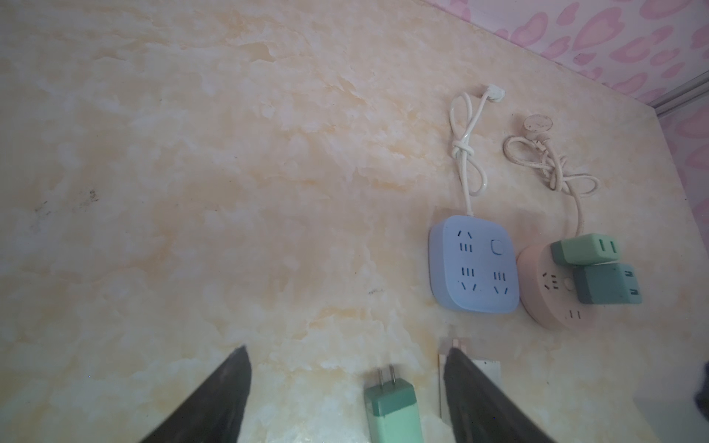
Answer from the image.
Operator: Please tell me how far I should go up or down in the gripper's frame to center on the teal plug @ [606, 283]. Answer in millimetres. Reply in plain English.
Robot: The up/down offset of the teal plug @ [606, 283] from the tool axis, in the gripper's frame, is 95mm down.
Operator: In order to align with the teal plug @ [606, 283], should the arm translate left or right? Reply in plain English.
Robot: Aligning the TCP with the teal plug @ [606, 283] requires a shift to the right.
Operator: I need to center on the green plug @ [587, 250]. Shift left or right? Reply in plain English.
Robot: To center on the green plug @ [587, 250], the arm must translate right.
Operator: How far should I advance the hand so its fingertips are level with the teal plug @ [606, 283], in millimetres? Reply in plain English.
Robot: Measured along the approach axis, the fingertips are short of the teal plug @ [606, 283] by 154mm.
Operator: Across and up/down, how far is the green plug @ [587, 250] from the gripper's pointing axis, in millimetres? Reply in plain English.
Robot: The alignment correction needed for the green plug @ [587, 250] in the end effector's frame is 272mm right and 62mm down.
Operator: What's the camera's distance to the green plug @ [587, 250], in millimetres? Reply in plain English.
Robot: Seen from the camera, the green plug @ [587, 250] lies at a depth of 275mm.
